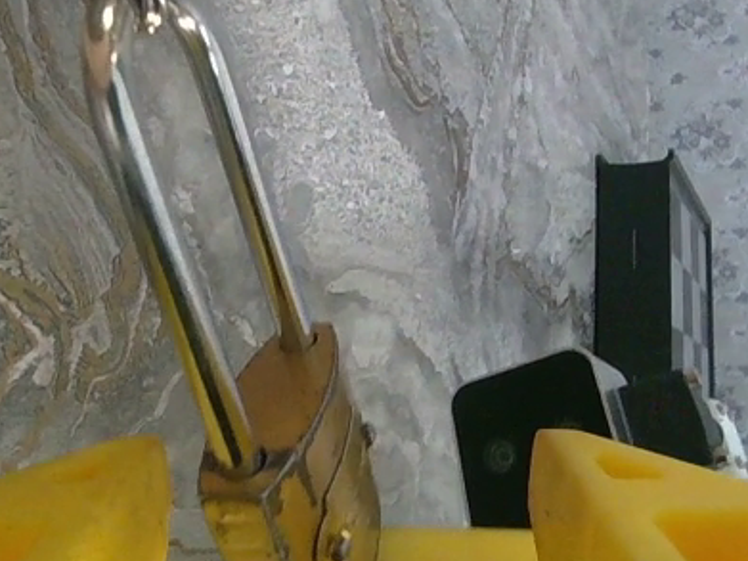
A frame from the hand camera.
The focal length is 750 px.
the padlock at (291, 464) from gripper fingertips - 0.018 meters
